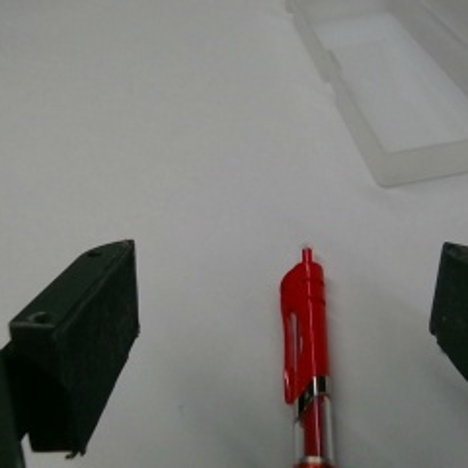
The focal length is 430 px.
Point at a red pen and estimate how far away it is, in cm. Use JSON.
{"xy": [305, 332], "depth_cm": 14.0}
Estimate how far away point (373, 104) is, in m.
0.23
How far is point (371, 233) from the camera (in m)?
0.17
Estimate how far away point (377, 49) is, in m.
0.27
